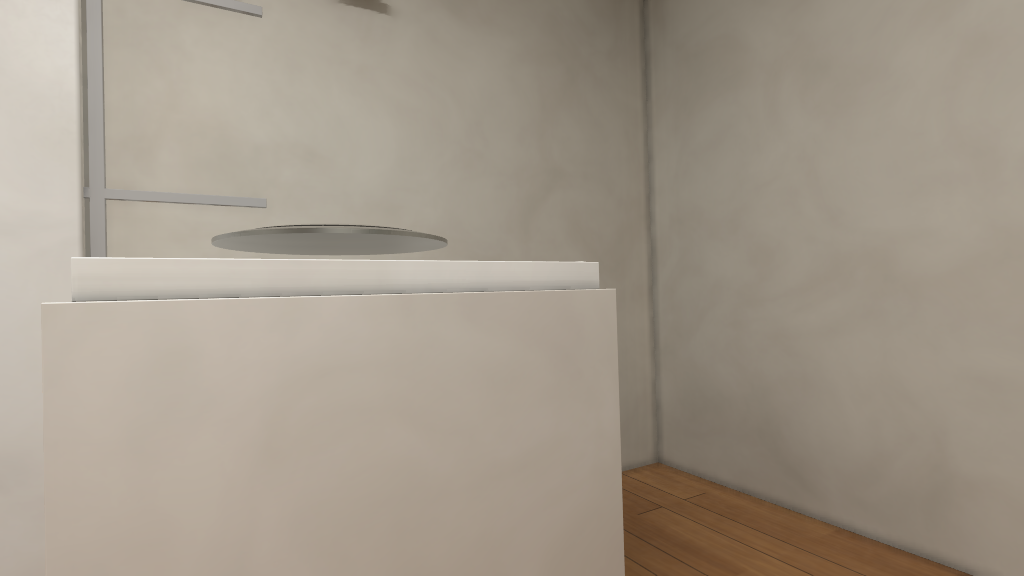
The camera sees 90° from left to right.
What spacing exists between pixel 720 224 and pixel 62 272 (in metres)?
2.322

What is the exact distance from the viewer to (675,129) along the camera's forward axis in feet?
8.116

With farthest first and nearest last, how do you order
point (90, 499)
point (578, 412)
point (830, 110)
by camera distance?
point (830, 110) > point (578, 412) > point (90, 499)

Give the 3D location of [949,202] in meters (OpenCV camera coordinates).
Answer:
(1.328, -0.260, 1.557)

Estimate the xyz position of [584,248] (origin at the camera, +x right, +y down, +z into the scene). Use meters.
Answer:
(0.341, -0.186, 2.410)

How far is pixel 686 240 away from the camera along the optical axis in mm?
2428

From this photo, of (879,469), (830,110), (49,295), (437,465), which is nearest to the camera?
(437,465)

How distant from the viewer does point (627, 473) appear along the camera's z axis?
8.077ft

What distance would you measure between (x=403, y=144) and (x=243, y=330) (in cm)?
137.1

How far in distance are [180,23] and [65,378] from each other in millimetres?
1443

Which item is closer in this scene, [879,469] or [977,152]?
[977,152]

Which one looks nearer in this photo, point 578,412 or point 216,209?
point 578,412

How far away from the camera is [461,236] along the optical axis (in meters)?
2.096

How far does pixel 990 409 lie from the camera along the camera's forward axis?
58.40 inches

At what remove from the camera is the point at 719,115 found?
7.408 ft

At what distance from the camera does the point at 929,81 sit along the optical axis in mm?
1595

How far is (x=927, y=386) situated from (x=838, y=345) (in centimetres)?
28.5

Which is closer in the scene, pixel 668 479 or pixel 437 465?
pixel 437 465

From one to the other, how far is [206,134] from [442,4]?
1.051 metres

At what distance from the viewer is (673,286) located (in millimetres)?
2502

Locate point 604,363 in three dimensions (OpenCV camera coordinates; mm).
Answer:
(198, 162, 1100)

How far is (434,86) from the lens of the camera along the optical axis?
2.053 metres

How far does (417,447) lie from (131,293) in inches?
19.13
